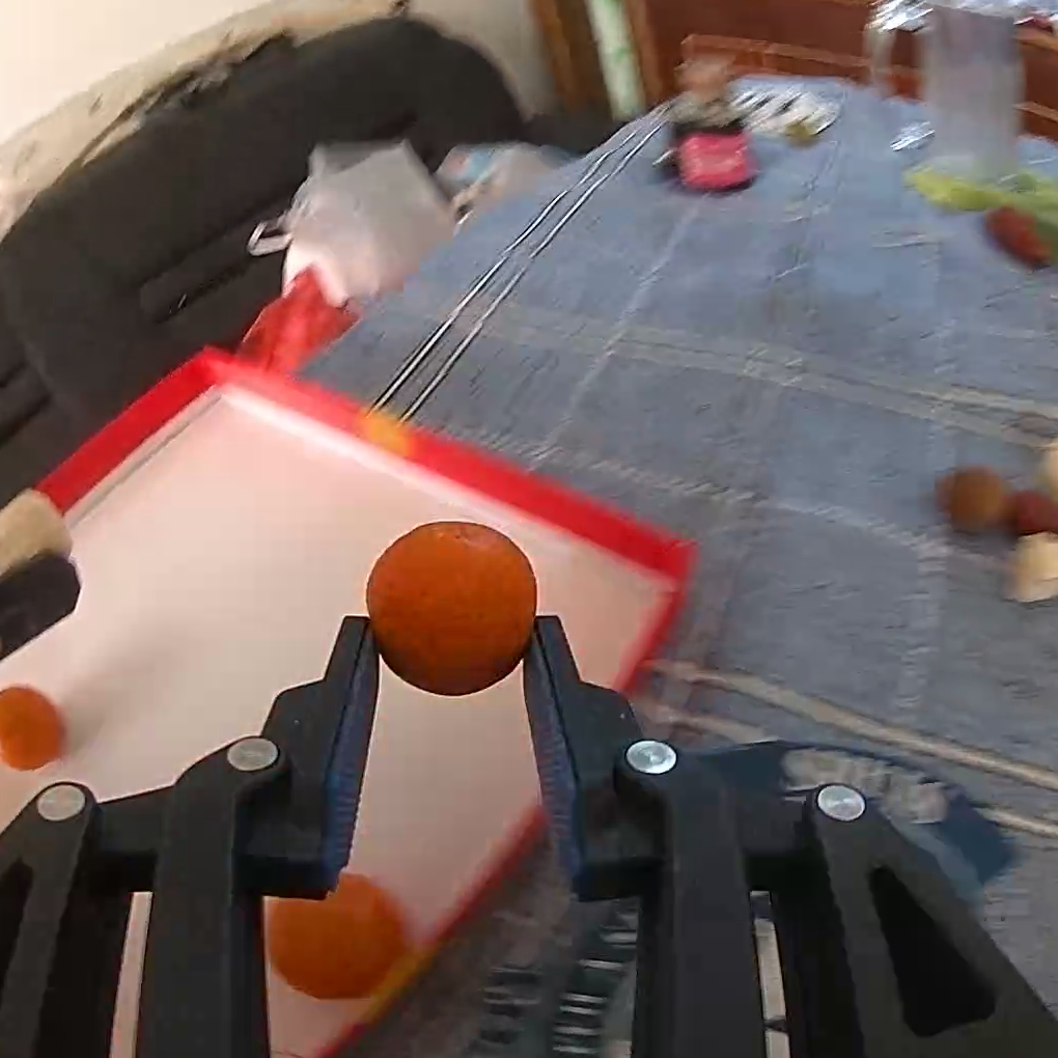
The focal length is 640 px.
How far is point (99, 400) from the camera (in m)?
0.884
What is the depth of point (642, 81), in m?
1.101
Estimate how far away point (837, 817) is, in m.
0.059
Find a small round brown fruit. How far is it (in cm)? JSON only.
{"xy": [450, 590], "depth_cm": 10.5}
